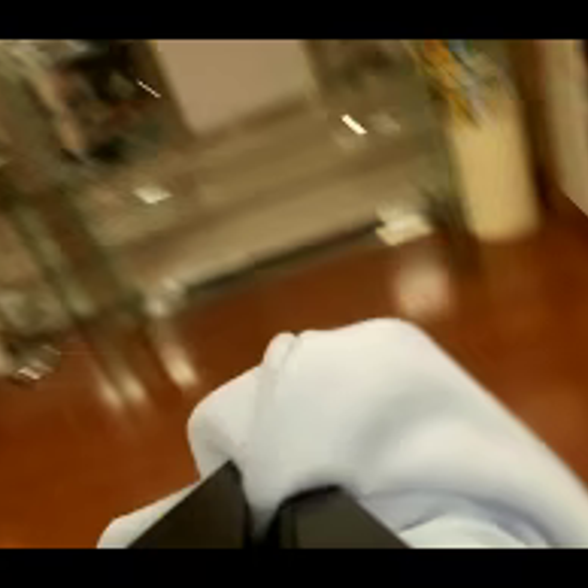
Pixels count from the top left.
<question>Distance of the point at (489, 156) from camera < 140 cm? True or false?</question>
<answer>True.</answer>
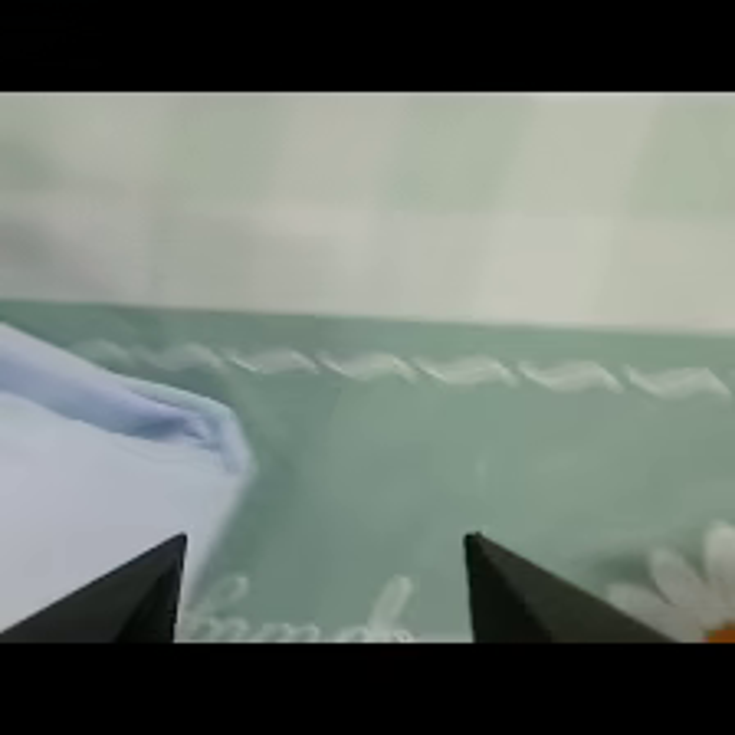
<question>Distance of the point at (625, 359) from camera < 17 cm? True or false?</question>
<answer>False.</answer>
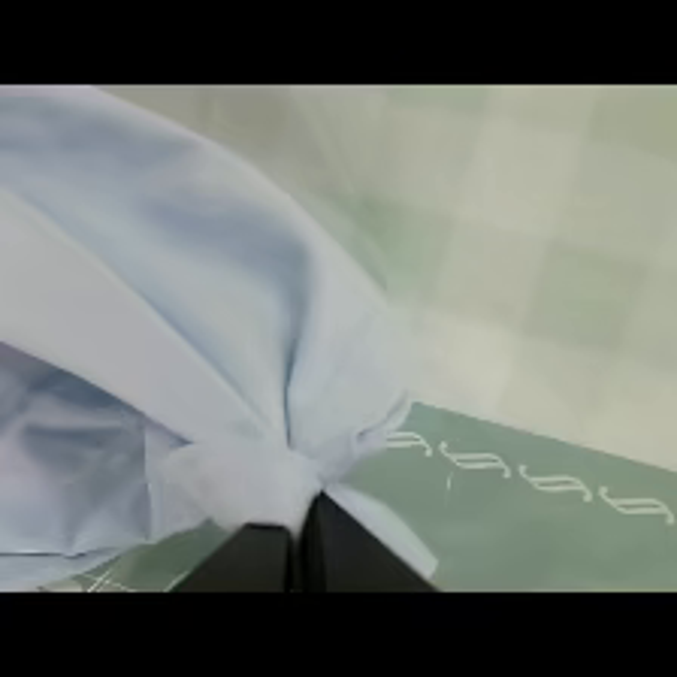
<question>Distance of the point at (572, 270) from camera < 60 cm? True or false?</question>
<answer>True.</answer>
